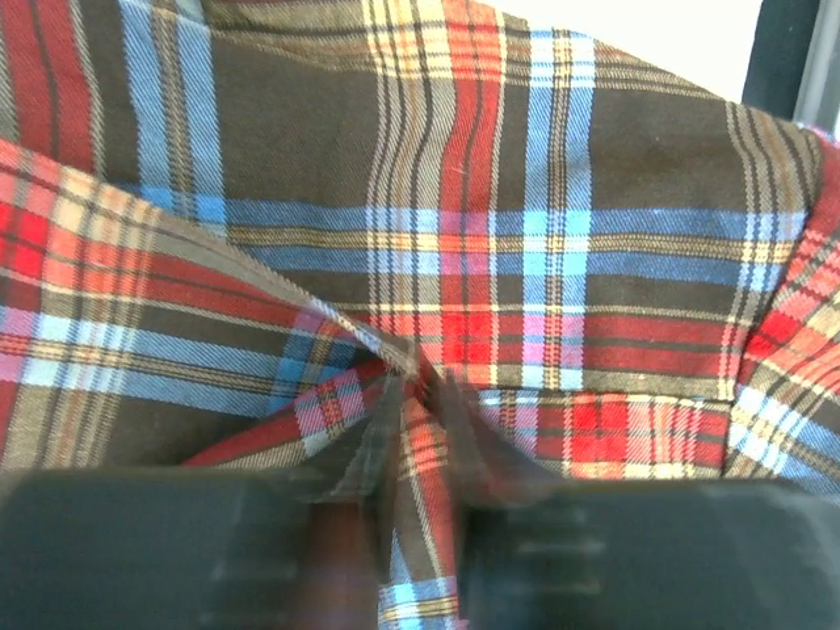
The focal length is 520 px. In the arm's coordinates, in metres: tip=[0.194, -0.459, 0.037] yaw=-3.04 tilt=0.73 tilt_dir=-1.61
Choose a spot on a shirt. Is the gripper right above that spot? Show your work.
Shirt: at (525, 197)
Spot straight below the gripper: (420, 379)
Error right in the image ≈ 0.035 m
Error up in the image ≈ 0.054 m
Image right, in the arm's axes = (cos(yaw), sin(yaw)) = (cos(-3.04), sin(-3.04)) = (-0.995, -0.101)
Image up, in the arm's axes = (-sin(yaw), cos(yaw)) = (0.101, -0.995)
Move = error right × image right + error up × image up = 0.035 × (-0.995, -0.101) + 0.054 × (0.101, -0.995) = (-0.029, -0.057) m
Target = tip + move = (0.194, -0.459) + (-0.029, -0.057) = (0.165, -0.516) m
Length of the move = √((-0.029)² + (-0.057)²) = 0.064 m
Lined up (within 0.02 m)? 0.064 ≥ 0.02, so no
